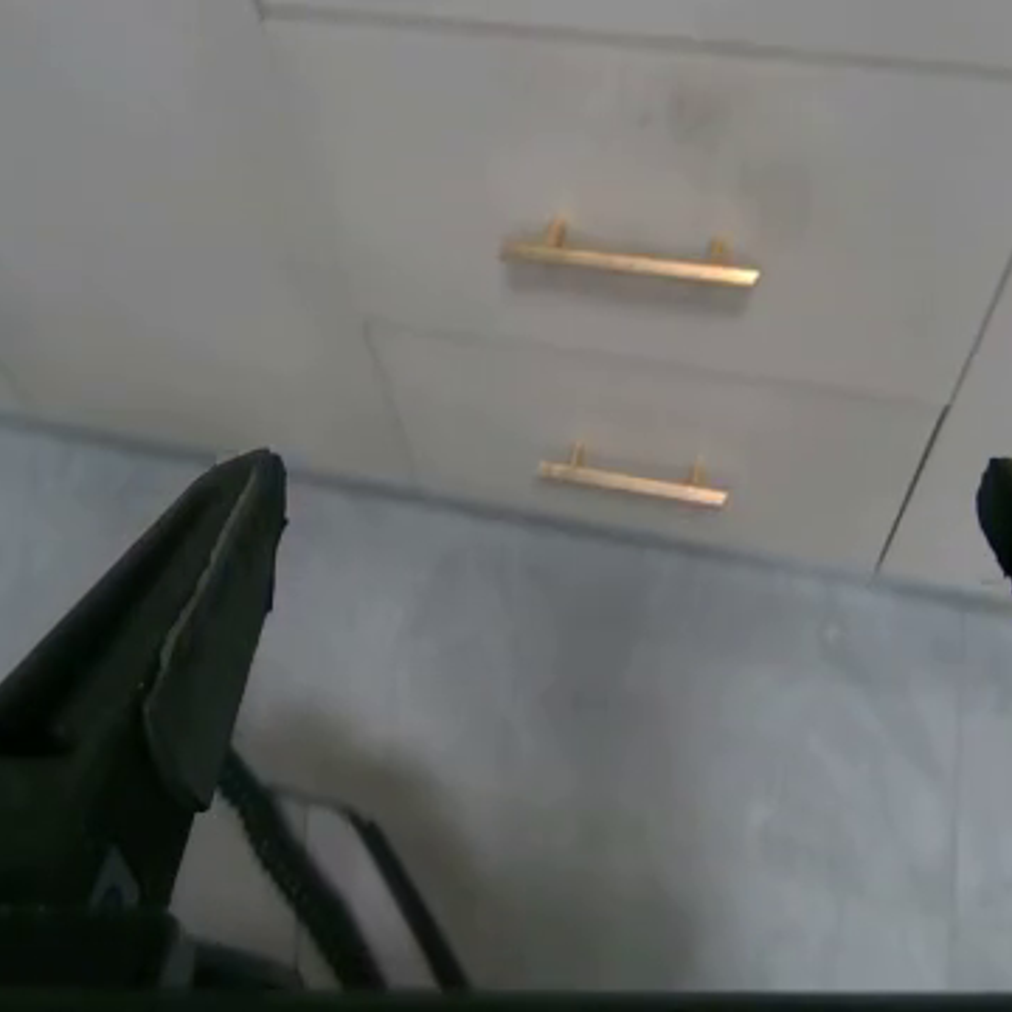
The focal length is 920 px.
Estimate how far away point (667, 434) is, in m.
0.688
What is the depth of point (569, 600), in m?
0.867
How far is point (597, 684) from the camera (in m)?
0.827
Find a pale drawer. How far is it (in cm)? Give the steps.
Position in the image: (811, 451)
Edges: (397, 412), (903, 490)
Size in the image = √((903 - 397)² + (490 - 412)²) = 512 px
True size ≈ 39.9 cm
Distance from the camera = focal length · true size / size in the image = 920 · 39.9 / 512 = 71.7 cm
